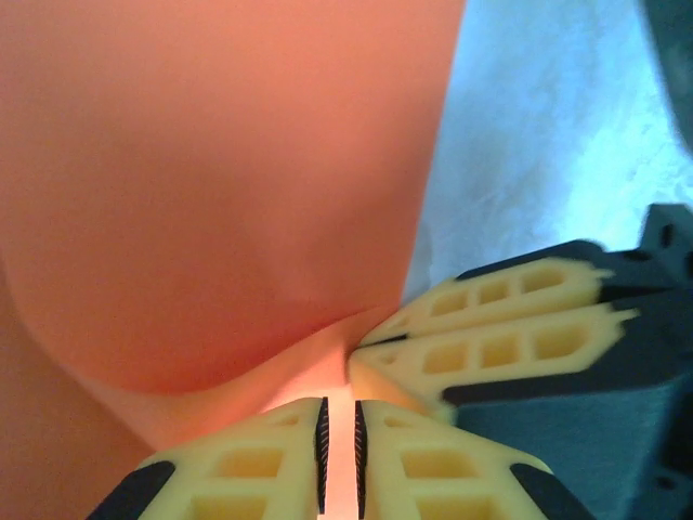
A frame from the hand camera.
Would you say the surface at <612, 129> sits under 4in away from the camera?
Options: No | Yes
No
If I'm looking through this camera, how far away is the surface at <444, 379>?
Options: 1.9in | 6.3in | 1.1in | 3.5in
3.5in
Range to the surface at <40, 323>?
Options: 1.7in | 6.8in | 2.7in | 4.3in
2.7in
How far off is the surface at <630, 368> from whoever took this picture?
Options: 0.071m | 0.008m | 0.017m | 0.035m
0.071m
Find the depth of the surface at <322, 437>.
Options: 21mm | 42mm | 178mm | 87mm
87mm
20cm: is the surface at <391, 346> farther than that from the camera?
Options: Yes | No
No
